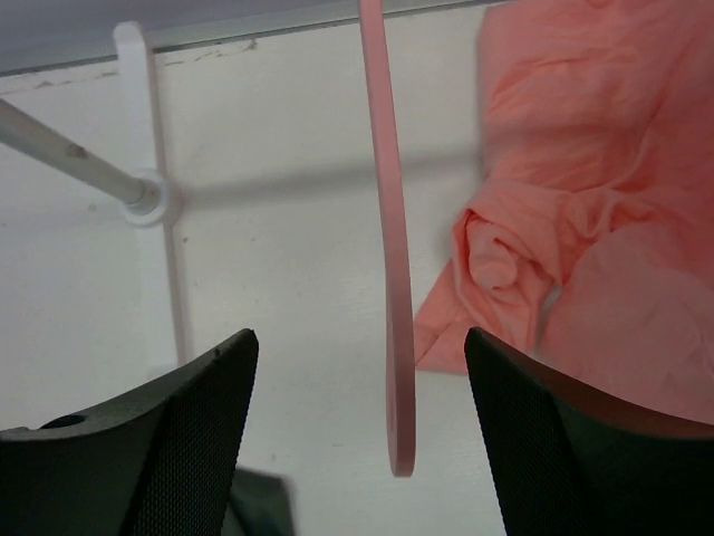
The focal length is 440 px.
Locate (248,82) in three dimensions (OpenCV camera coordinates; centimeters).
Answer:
(-12.4, -20.4, 46.1)

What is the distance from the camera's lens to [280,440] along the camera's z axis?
42.3cm

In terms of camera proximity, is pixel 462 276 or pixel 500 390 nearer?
pixel 500 390

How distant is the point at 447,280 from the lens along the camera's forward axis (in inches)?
16.70

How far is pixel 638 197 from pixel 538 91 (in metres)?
0.13

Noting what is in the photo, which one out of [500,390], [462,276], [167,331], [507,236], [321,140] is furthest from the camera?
[321,140]

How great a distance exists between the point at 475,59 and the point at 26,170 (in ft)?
1.61

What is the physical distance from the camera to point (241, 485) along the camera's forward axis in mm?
412

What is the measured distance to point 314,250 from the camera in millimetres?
439

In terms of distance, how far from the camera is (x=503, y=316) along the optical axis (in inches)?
15.02

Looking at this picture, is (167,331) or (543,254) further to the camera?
(167,331)

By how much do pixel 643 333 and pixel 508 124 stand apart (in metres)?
0.23

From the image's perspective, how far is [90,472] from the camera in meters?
0.06

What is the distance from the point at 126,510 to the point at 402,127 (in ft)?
1.40

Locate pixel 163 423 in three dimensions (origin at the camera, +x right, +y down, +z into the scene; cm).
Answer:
(-3.8, 2.8, 8.2)

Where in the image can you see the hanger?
[391, 280]

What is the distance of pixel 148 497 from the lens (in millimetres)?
76

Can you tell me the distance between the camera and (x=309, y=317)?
43.3cm
